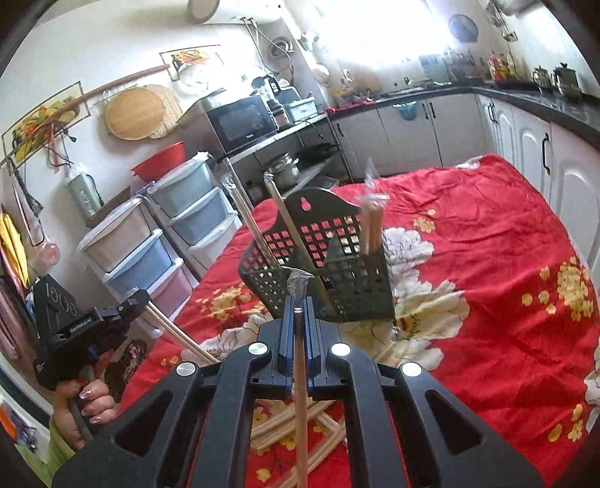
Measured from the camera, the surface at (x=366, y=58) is 160.4 cm away.
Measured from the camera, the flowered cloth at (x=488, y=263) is 23.0 cm away.
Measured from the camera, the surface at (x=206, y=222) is 100.9 cm away.
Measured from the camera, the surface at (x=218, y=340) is 34.3 cm away.
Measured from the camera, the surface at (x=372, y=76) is 169.1 cm away.
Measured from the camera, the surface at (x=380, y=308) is 25.1 cm away.
